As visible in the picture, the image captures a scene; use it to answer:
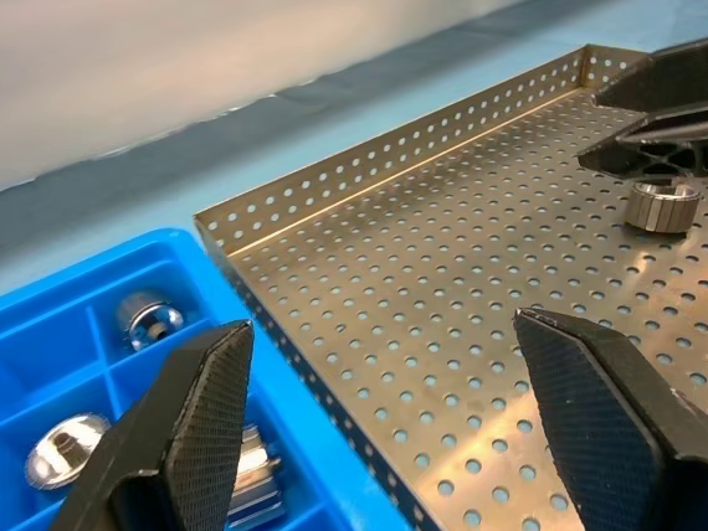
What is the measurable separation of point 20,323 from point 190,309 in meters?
0.09

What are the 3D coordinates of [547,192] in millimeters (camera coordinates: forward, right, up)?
(360, 140, 53)

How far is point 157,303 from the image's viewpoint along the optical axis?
27.7 centimetres

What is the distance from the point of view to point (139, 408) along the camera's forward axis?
7.0cm

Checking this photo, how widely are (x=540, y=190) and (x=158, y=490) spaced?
354mm

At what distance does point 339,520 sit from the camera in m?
0.16

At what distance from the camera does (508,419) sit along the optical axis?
0.22m

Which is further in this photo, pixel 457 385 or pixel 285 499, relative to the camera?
pixel 457 385

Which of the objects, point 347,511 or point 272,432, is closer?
point 347,511

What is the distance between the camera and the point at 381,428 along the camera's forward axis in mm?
227

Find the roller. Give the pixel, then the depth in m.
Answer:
(660, 205), 0.295 m

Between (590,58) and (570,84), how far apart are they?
3.0 centimetres

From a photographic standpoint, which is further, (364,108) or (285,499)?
(364,108)

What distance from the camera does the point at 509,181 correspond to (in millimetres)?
382

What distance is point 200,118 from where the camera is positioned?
2.029ft

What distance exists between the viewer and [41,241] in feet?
1.37

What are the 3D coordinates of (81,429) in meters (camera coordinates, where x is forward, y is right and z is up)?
(0.214, -0.122, -0.074)

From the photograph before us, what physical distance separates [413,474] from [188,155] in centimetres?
42.5
